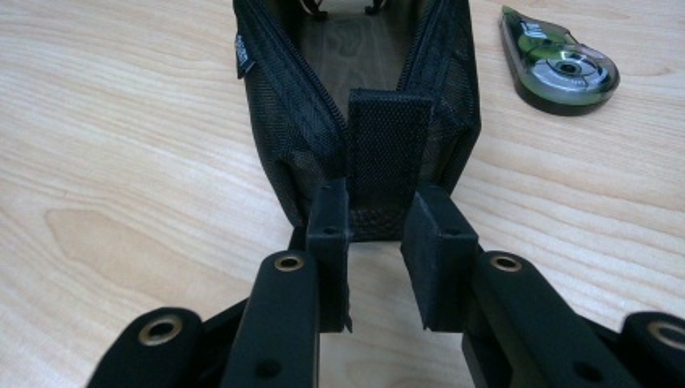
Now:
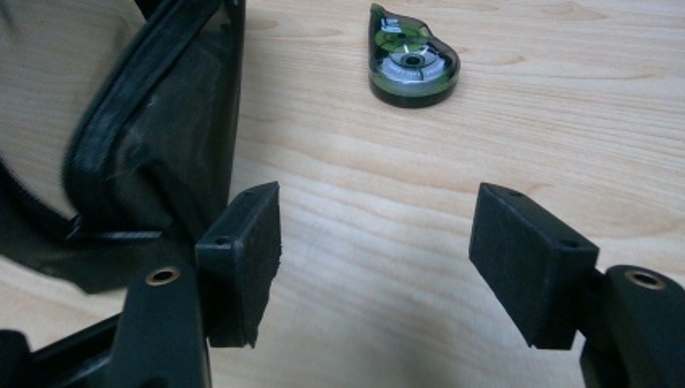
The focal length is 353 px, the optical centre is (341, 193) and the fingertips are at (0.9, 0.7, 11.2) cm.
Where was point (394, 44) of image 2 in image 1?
[548, 51]
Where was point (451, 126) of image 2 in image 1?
[611, 137]
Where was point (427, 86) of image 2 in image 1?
[587, 95]
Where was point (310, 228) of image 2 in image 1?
[496, 230]
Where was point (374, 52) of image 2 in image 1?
[517, 57]
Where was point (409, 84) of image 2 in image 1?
[569, 92]
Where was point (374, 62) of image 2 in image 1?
[520, 67]
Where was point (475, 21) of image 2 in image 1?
[609, 30]
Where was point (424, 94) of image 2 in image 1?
[582, 103]
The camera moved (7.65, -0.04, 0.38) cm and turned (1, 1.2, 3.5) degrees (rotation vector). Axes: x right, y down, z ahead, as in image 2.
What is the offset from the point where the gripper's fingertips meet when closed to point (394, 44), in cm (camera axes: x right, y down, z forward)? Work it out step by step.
Same point in image 1: (548, 51)
Lens distortion: small
Corrected for the turn = (548, 51) rotated by (-1, -1.2, -3.5) degrees = (528, 48)
Parallax in x = 528 − 394 = 134 px
Pixels from centre = 528 − 341 = 187 px
Depth = (focal length × move right − pixels from centre × move ahead) ÷ parallax = (353 × 7.65 − 187 × 0.38) ÷ 134 = (2700.45 − 71.06) ÷ 134 = 2629.39 ÷ 134 = 19.6 cm
Right of the camera = (x − centre x) × depth ÷ focal length = (394 − 341) × 19.6 ÷ 353 = 2.9 cm
Down from the camera = (y − centre y) × depth ÷ focal length = (44 − 193) × 19.6 ÷ 353 = -8.3 cm
From the fingertips = (right, down, depth) − fingertips = (2.9, -8.3, 19.6) − (0.9, 0.7, 11.2) = (2.0, -9.0, 8.4) cm
Between the fingers? no
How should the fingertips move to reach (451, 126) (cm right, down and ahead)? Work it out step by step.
Same point in image 1: (611, 137)
Lens distortion: small
Corrected for the turn = (611, 137) rotated by (-1, -1.2, -3.5) degrees = (595, 128)
Parallax in x = 595 − 451 = 144 px
Pixels from centre = 595 − 341 = 254 px
Depth = (focal length × move right − pixels from centre × move ahead) ÷ parallax = (353 × 7.65 − 254 × 0.38) ÷ 144 = (2700.45 − 96.52) ÷ 144 = 2603.93 ÷ 144 = 18.1 cm
Right of the camera = (x − centre x) × depth ÷ focal length = (451 − 341) × 18.1 ÷ 353 = 5.6 cm
Down from the camera = (y − centre y) × depth ÷ focal length = (126 − 193) × 18.1 ÷ 353 = -3.4 cm
From the fingertips = (right, down, depth) − fingertips = (5.6, -3.4, 18.1) − (0.9, 0.7, 11.2) = (4.7, -4.1, 6.9) cm
Between the fingers? no
